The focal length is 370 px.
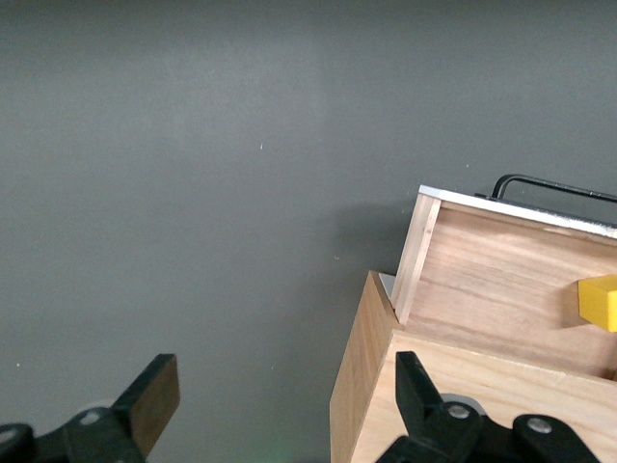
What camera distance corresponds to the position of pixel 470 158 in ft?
1.801

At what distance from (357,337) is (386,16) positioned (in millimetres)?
458

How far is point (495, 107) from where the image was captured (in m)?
0.530

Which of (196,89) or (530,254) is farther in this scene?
(196,89)

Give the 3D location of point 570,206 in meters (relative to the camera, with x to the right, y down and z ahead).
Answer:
(0.393, -0.044, 0.562)

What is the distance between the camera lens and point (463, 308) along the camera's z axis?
0.465 metres

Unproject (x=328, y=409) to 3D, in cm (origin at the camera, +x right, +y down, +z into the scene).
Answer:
(3.0, 30.8, 65.9)

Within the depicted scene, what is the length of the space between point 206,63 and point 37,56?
0.803 ft

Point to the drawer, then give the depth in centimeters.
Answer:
[501, 275], 45.4 centimeters

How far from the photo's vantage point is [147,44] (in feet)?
1.716

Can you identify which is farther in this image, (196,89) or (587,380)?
(196,89)

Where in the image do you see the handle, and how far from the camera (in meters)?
(549, 186), 0.409 meters

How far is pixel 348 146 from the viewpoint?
1.802 feet

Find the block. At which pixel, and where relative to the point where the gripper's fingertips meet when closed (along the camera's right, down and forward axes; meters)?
(600, 301), offset (0.341, 0.013, 0.260)

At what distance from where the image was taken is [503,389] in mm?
401

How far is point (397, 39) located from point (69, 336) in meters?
0.708

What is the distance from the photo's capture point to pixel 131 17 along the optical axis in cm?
51.5

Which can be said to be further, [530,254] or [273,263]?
[273,263]

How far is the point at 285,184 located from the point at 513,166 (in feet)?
1.112

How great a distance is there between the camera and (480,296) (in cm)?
46.1
